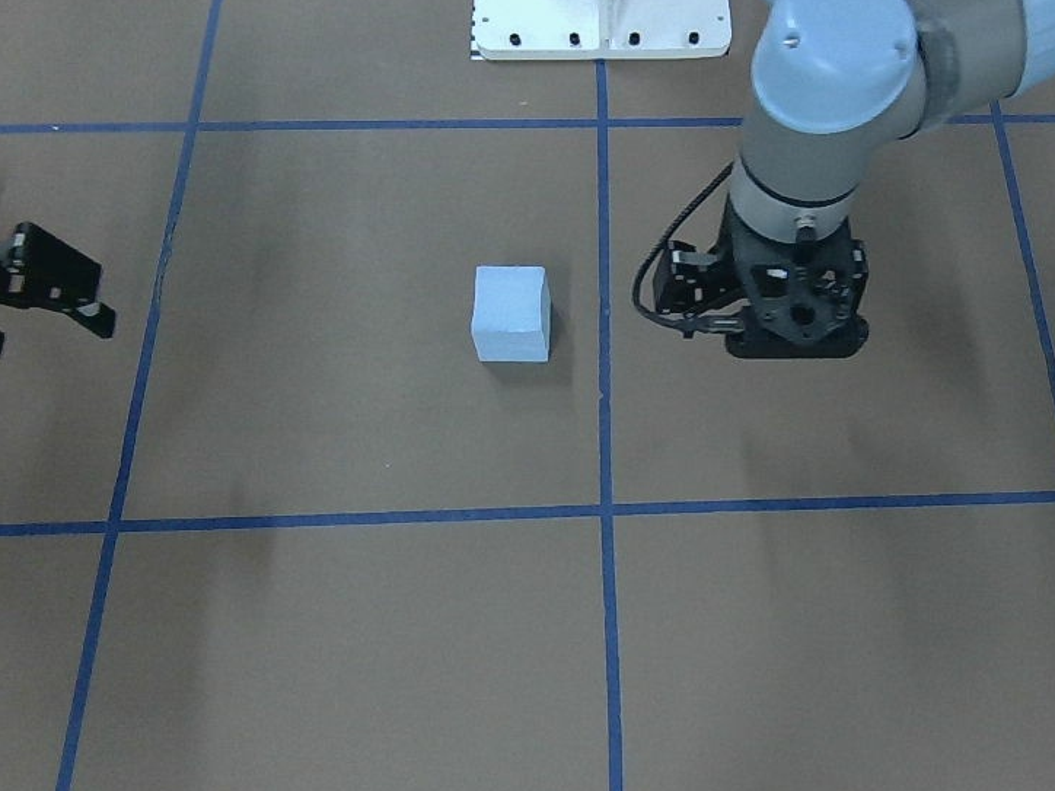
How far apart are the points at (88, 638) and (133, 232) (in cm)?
36.7
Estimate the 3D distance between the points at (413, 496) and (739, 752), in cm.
33.3
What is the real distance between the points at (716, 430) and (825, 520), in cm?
12.1
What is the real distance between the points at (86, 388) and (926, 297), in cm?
74.2
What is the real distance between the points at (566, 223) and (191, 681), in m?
0.497
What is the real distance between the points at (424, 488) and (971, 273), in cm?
53.7
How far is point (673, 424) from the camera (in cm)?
87.1
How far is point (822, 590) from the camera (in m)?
0.812
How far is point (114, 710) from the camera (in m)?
0.753
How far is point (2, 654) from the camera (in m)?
0.765
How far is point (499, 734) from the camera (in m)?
0.756
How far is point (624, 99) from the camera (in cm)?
100.8
